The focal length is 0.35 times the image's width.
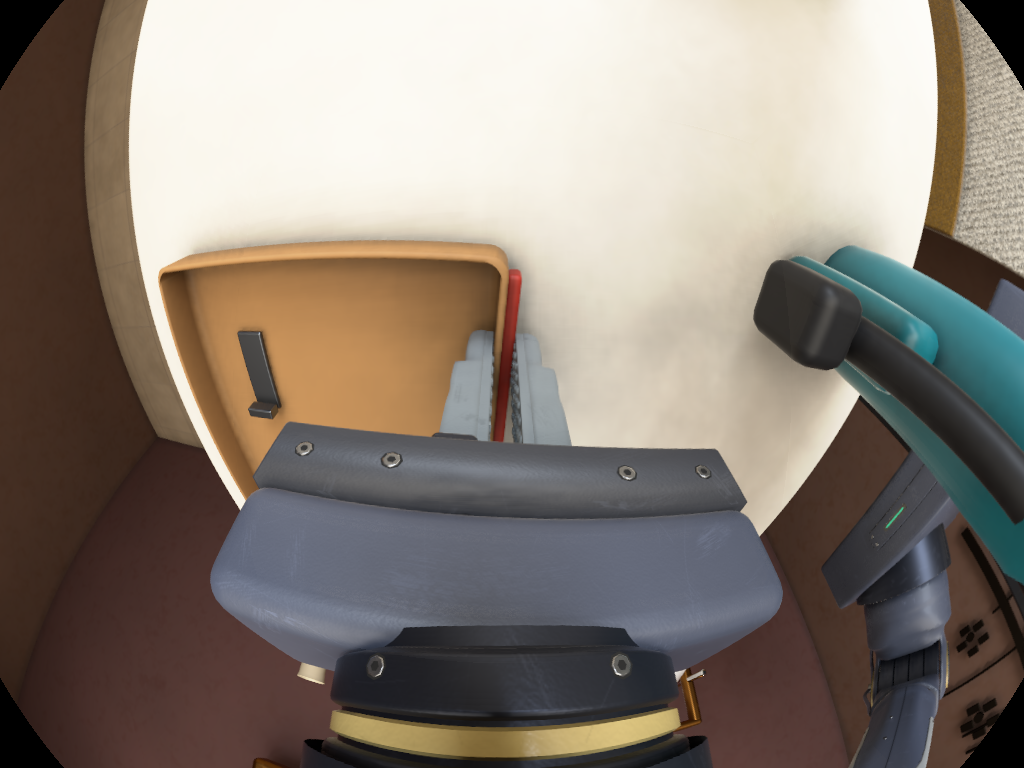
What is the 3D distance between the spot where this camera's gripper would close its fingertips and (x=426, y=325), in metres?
0.037

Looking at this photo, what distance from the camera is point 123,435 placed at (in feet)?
3.584

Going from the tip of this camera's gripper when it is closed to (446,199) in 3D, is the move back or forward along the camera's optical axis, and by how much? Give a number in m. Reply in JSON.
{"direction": "back", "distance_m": 0.033}

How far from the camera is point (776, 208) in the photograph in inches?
4.96

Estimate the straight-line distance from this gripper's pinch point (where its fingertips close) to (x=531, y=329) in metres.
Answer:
0.017

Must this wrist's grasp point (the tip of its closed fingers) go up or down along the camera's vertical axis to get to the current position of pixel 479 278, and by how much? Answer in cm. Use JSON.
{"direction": "up", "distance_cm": 2.9}

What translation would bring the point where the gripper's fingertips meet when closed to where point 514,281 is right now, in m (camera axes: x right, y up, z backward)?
(0.005, 0.025, 0.027)

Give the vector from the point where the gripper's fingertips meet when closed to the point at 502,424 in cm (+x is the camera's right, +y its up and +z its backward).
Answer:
(0.0, -3.5, -1.0)

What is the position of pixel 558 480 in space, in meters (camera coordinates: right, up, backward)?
(0.009, -0.020, -0.070)

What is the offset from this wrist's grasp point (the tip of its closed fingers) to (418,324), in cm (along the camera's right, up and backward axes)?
(-3.8, 1.2, 0.7)

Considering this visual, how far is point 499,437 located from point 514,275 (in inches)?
3.21

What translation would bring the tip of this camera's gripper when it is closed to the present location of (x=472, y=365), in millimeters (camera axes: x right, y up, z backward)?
(-10, -8, 35)

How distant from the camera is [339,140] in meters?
0.112

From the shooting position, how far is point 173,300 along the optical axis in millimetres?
123

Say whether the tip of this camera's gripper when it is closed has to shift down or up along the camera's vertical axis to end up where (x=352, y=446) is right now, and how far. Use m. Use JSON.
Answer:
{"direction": "down", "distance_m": 0.029}

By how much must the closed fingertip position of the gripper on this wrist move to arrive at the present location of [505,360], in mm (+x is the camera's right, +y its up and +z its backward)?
(2, -5, 8)

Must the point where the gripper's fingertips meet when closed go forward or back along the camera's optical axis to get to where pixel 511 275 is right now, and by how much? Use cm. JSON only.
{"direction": "back", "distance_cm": 2.7}

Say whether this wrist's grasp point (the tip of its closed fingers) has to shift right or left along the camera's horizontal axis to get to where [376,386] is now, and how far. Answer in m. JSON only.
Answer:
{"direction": "left", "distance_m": 0.065}
